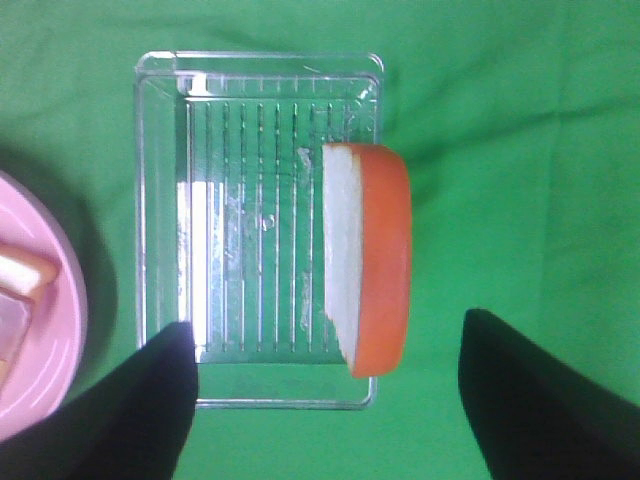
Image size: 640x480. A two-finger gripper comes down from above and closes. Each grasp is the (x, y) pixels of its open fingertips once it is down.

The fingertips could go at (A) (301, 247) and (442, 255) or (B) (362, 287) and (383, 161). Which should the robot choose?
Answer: A

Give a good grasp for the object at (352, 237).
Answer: [[318, 258], [426, 258]]

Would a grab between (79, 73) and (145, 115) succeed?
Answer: No

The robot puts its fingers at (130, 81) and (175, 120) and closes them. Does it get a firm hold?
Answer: Yes

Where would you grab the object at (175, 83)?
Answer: [[137, 63], [184, 100]]

